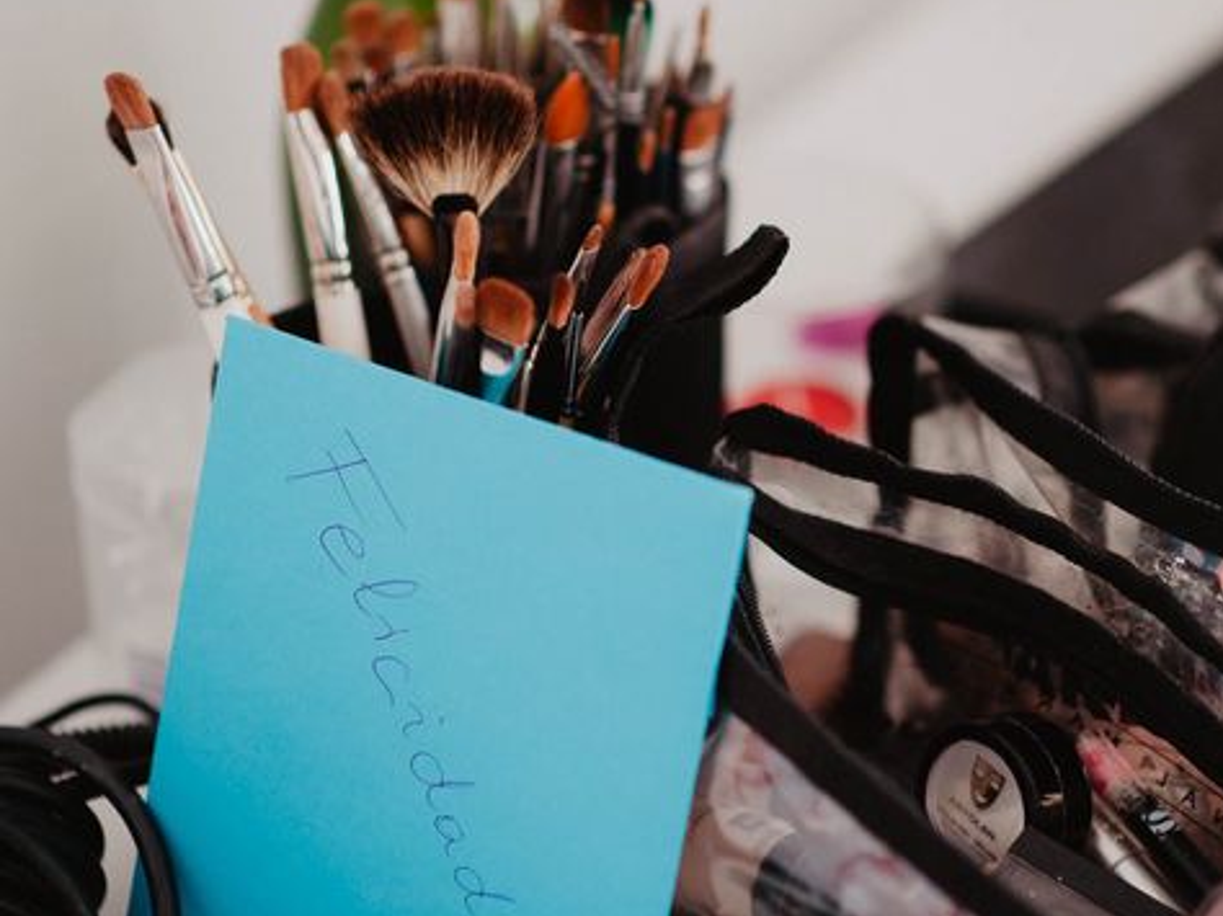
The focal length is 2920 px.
Prompt: is the spot at pixel (437, 796) behind the spot at pixel (674, 380) depth-wise
[1] Yes [2] No
Response: [2]

Prompt: Find the distance between the makeup brush @ (321, 207) and the camera.
[1] 66.7 cm [2] 192.9 cm [3] 113.4 cm [4] 39.2 cm
Response: [1]

Prompt: What's the camera depth reading for the makeup pouch @ (1092, 695)?
[1] 65.0 cm [2] 292.9 cm [3] 138.0 cm
Response: [1]

Prompt: Less than 160 cm between the lens and the spot at pixel (636, 117)?
[1] No [2] Yes
Response: [2]

Prompt: Distance between the makeup pouch @ (1092, 695) and the makeup brush @ (321, 207) please
[1] 34.3 cm [2] 20.7 cm
Response: [2]

